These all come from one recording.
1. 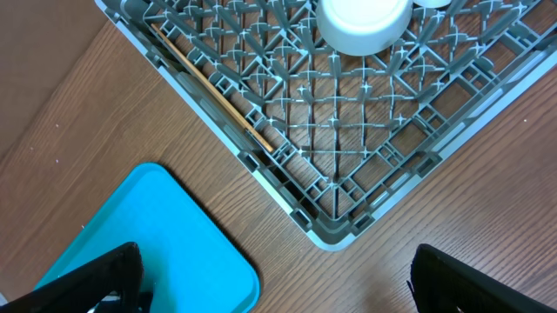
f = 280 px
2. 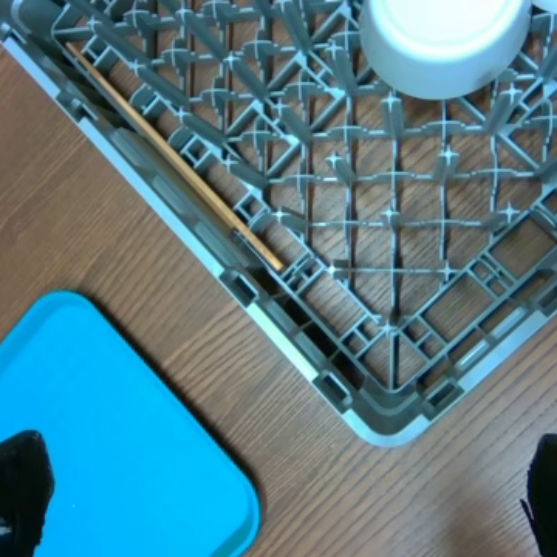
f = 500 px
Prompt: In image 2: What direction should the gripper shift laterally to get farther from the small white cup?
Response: left

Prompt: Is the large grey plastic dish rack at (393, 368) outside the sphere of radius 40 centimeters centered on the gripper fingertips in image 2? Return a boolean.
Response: false

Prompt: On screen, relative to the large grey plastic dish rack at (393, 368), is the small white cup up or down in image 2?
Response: up

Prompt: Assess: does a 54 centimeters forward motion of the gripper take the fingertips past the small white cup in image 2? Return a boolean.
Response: true

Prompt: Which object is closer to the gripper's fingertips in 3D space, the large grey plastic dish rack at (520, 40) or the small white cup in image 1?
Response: small white cup

